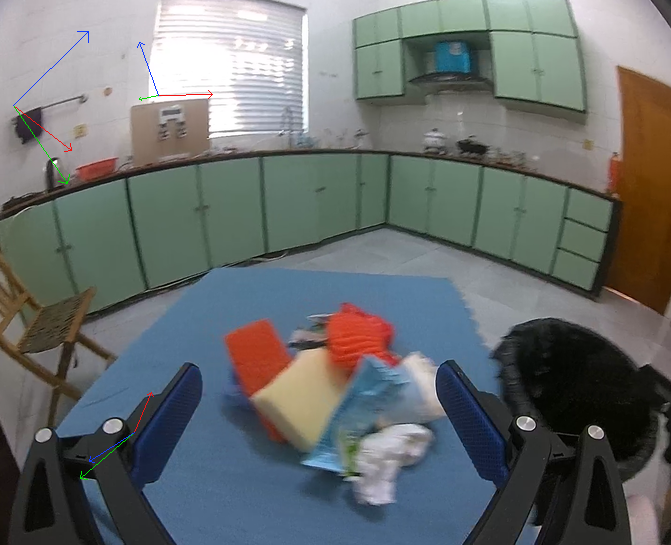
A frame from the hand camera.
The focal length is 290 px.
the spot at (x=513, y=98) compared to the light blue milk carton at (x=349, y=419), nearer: light blue milk carton at (x=349, y=419)
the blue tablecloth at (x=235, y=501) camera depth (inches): 7.0
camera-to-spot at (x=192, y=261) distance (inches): 60.4
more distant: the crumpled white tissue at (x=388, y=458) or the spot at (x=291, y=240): spot at (x=291, y=240)
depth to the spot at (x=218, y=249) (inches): 64.1
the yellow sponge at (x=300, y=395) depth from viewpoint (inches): 9.5
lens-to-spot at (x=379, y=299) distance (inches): 20.2
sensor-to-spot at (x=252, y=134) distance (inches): 77.2
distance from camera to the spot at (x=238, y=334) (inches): 10.7
